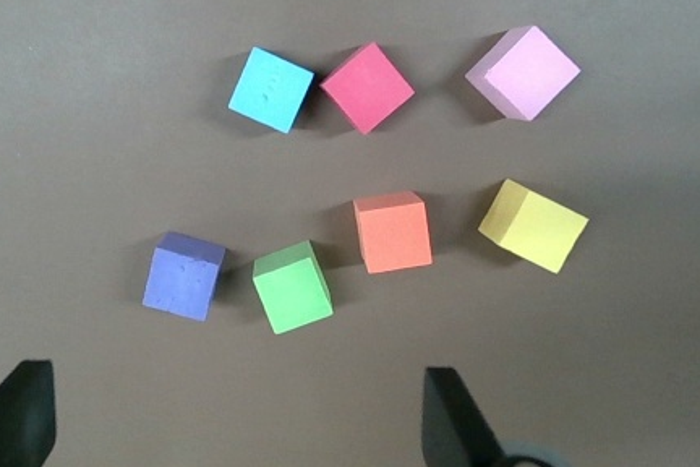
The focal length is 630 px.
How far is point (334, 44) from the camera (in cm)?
61.6
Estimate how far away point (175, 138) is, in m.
0.630
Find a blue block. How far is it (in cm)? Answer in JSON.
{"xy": [271, 86], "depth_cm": 56.1}
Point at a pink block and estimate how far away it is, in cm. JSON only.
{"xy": [524, 70], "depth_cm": 55.9}
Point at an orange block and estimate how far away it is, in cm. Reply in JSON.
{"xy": [391, 221], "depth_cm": 57.7}
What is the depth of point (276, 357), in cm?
66.3
